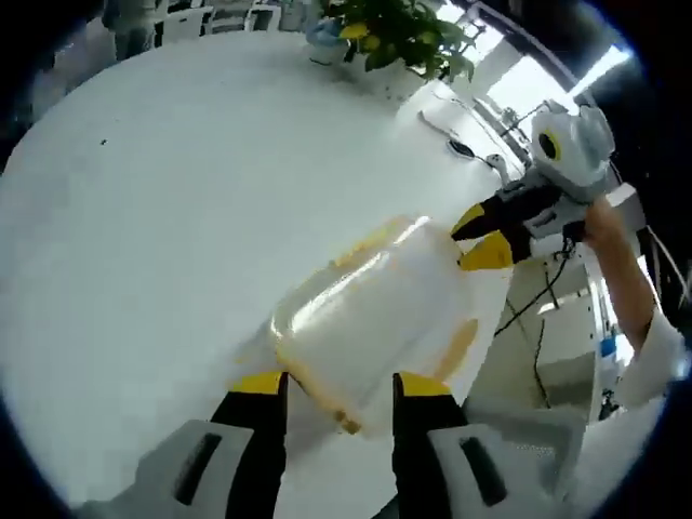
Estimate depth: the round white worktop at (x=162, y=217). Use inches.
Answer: 6.7
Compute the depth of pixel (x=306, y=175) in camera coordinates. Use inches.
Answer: 10.0
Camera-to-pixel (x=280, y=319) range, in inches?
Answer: 7.0
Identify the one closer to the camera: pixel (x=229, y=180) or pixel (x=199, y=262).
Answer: pixel (x=199, y=262)
